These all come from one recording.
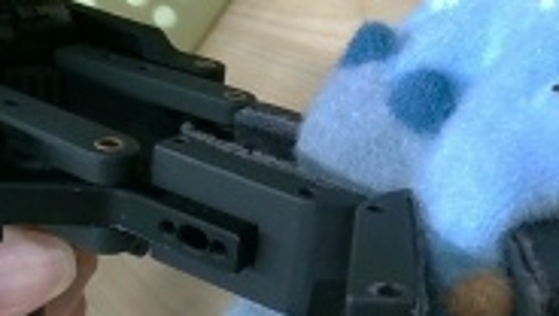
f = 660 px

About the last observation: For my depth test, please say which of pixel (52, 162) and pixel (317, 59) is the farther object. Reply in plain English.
Pixel (317, 59) is more distant.
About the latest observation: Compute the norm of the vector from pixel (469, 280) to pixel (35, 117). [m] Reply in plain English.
approx 0.083 m
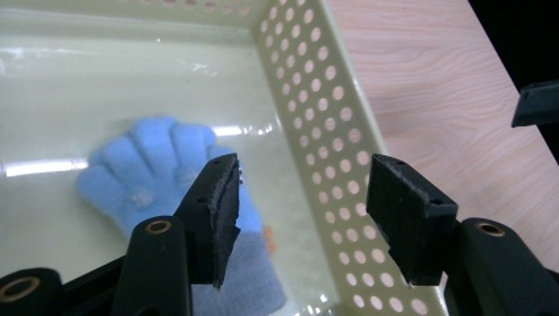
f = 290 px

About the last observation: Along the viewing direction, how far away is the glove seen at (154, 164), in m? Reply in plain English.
It's roughly 0.167 m from the lens.
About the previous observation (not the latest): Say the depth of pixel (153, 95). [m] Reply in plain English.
Roughly 0.158 m from the viewpoint.
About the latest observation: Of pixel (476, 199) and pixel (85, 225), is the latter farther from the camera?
No
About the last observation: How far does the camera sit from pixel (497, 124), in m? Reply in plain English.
0.437 m, roughly.
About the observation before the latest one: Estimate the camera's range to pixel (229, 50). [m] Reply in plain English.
About 0.296 m from the camera.
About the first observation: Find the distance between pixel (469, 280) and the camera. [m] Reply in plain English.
0.087 m, roughly.
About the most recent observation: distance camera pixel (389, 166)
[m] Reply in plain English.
0.089 m, roughly.
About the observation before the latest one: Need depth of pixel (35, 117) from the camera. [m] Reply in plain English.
The depth is 0.126 m.
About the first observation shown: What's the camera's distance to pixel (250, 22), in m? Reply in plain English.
Estimated at 0.294 m.
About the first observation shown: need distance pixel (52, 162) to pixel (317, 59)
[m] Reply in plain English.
0.146 m or so.
